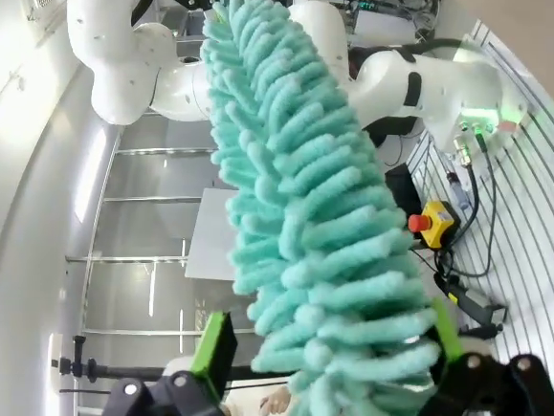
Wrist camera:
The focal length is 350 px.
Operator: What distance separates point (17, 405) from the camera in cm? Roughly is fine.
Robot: 135
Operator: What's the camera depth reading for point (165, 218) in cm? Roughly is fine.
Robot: 276
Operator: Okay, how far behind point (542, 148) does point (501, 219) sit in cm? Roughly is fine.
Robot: 9
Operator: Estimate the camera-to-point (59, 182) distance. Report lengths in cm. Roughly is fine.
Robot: 212
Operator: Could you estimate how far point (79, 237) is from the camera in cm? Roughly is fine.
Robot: 233
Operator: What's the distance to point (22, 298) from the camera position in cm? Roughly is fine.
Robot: 163
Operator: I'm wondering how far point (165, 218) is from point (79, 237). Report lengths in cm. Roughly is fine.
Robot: 72
